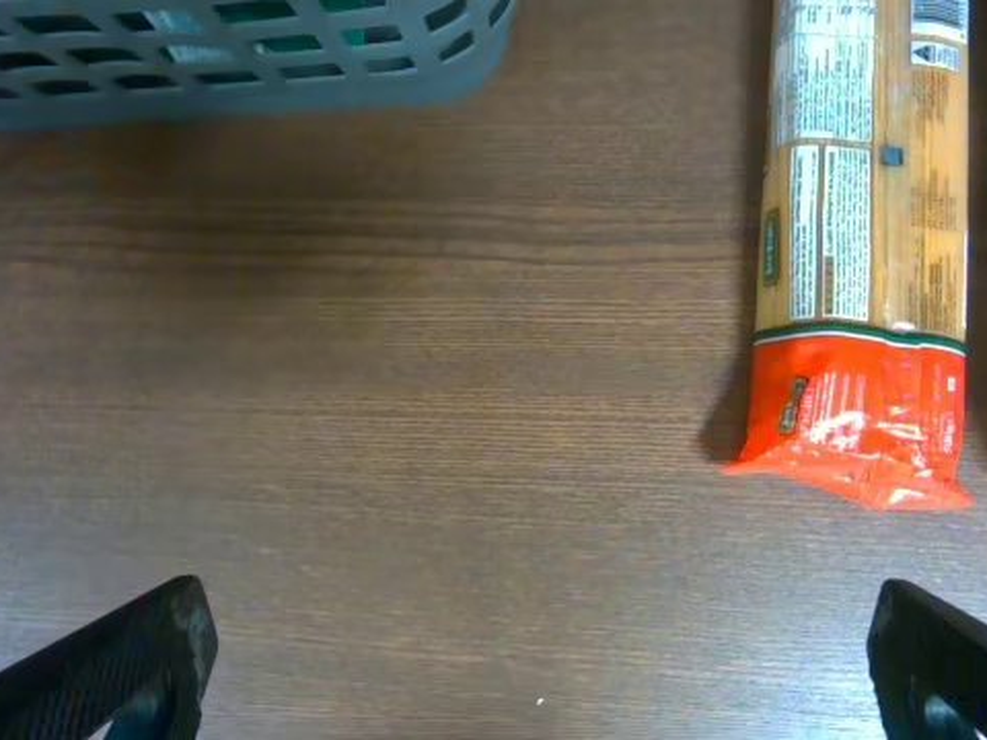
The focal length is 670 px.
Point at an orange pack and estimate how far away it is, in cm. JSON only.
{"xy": [858, 391], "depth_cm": 25.8}
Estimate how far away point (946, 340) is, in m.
0.27
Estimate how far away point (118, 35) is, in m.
0.24
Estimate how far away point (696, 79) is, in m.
0.32
